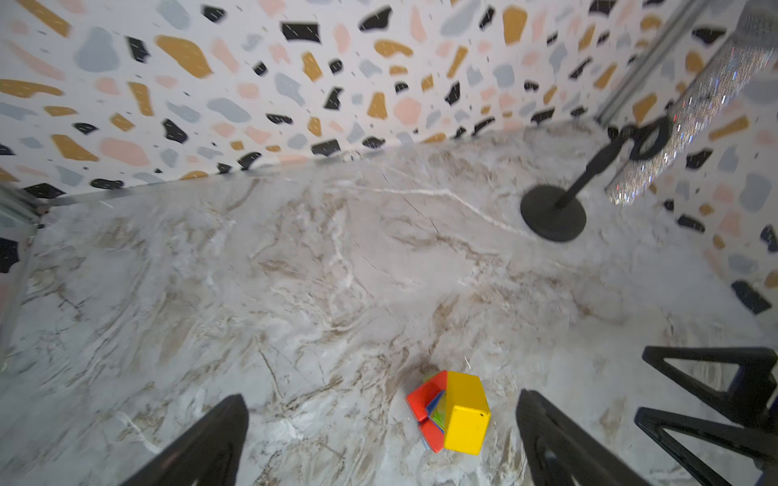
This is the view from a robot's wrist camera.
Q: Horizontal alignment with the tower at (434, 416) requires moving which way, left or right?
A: Right.
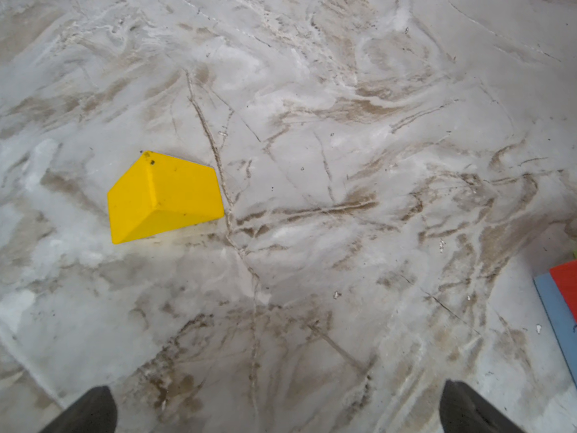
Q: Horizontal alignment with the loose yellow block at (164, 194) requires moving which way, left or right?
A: Left.
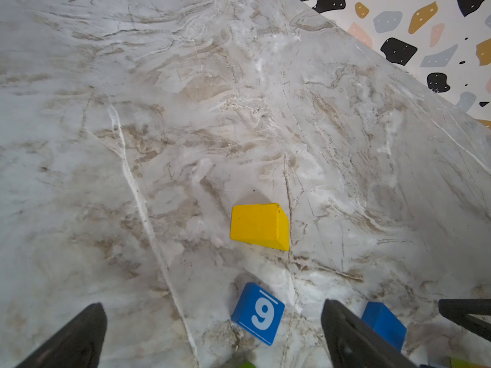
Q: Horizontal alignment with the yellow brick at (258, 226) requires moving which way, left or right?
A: Right.
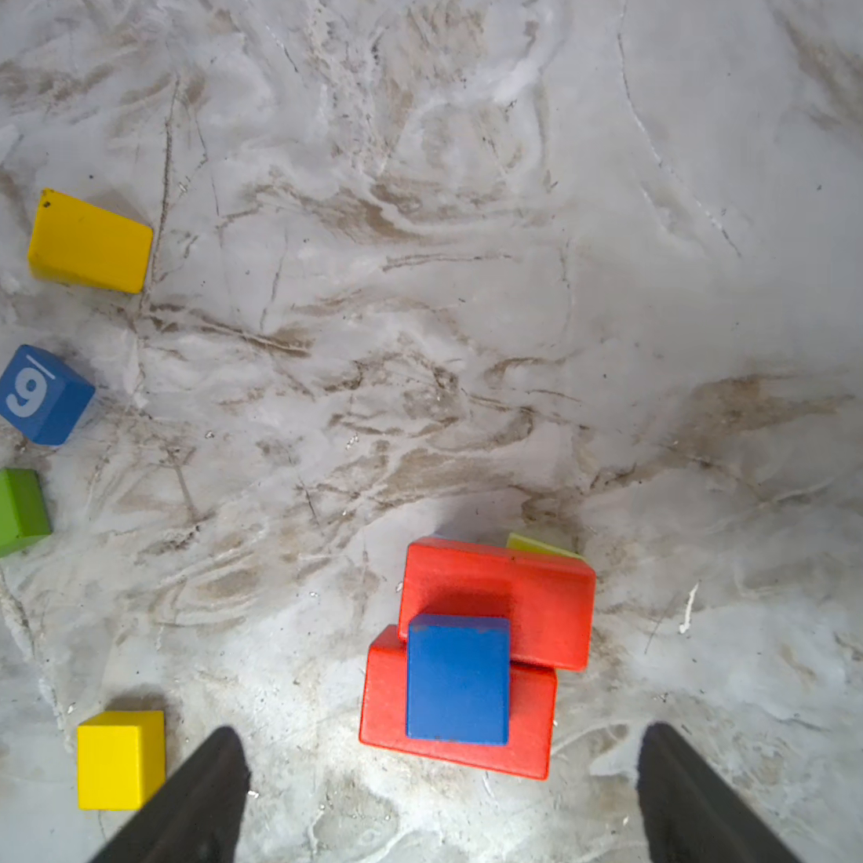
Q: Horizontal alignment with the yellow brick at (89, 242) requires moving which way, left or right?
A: Left.
